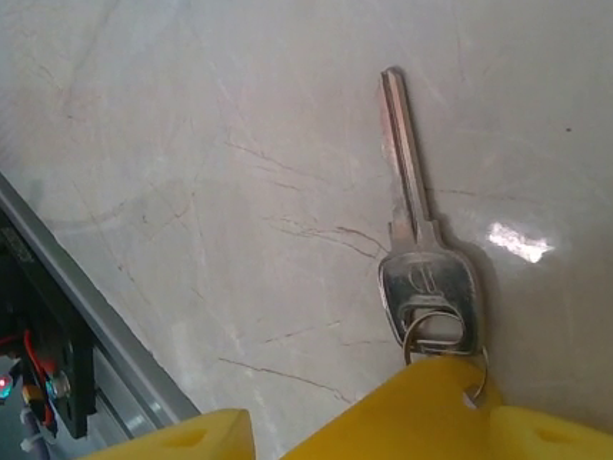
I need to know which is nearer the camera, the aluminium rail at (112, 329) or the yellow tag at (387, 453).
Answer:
the yellow tag
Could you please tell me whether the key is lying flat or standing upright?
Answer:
The key is lying flat on the surface.
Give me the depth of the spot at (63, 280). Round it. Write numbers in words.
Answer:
twenty-nine centimetres
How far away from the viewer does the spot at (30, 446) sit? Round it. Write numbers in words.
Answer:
thirty-seven centimetres
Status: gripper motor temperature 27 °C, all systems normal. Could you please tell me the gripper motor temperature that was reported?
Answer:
The reported gripper motor temperature is 27 °C.
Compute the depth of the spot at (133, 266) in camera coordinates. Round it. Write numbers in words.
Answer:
twenty-one centimetres
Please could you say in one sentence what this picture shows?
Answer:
The picture shows a metal key on a ring with a yellow piece attached, resting on a pale, glossy surface near yellow gripper fingers.
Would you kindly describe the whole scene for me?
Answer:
A silver-coloured metal key with a yellow piece attached by a metal ring lies on a pale, shiny surface with brownish vein-like lines. Yellow gripper fingers reach in from the bottom edge. On the left there is a grey metal rail beside dark parts with a red wire and a small glowing light.
